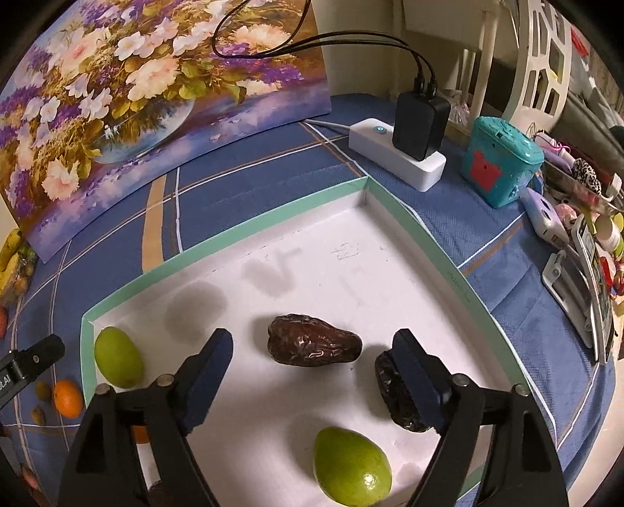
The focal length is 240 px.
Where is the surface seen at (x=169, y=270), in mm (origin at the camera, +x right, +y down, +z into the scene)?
(-111, 2, 166)

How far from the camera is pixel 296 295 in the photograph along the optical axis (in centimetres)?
16.9

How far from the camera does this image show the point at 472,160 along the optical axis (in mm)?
208

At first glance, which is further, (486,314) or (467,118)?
(467,118)

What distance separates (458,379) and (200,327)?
6.47 inches

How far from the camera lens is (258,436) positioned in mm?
121

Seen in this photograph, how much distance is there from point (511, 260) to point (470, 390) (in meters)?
0.185

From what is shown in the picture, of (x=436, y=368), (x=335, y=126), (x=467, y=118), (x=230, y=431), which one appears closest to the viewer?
(x=436, y=368)

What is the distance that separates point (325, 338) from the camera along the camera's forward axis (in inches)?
5.07

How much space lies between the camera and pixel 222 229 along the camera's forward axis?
205 millimetres

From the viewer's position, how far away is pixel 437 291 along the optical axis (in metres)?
0.160

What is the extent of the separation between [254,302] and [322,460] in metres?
0.115

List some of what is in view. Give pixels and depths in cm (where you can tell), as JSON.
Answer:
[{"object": "teal box", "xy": [499, 162], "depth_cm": 17.1}, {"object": "black charger", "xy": [421, 125], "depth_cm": 17.4}, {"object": "green fruit", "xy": [117, 357], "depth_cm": 11.9}, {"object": "flower painting", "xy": [129, 90]}, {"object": "loose orange", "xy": [67, 398]}]

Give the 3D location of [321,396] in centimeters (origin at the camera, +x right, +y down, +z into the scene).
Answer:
(0.7, 7.9, 13.3)

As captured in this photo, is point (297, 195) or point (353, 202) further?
point (297, 195)

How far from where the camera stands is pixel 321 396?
0.436 ft

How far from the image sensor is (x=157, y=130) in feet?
0.769

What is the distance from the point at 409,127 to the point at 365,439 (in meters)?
0.248
